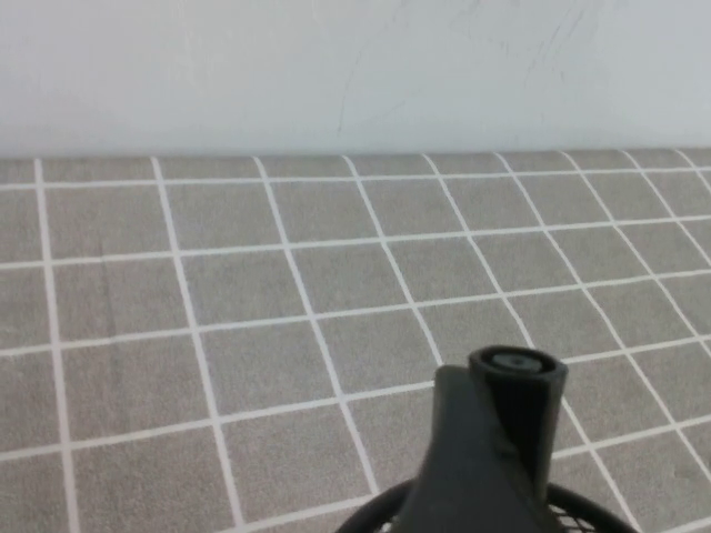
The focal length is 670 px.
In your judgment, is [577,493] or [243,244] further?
[243,244]

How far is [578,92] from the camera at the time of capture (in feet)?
1.221

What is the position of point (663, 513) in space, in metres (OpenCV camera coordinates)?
(0.123, 0.093, 0.265)

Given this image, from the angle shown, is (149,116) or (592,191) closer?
(149,116)

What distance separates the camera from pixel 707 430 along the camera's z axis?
11.79 inches

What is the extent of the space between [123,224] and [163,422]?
9.9 cm

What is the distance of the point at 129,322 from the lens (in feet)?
0.862

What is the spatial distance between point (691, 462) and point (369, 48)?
22.8 cm

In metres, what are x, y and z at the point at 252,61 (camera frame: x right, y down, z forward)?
(-0.042, -0.093, 0.294)

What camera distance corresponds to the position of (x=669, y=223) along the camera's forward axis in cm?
40.1

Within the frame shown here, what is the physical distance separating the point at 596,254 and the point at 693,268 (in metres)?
0.060

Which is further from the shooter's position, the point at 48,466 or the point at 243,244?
the point at 243,244

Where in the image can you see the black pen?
(518, 389)

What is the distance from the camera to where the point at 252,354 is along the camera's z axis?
0.876ft

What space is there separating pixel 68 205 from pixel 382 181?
0.155 meters

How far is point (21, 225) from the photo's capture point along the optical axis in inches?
11.05

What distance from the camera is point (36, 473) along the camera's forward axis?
0.217 m

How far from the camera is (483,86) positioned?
0.347m
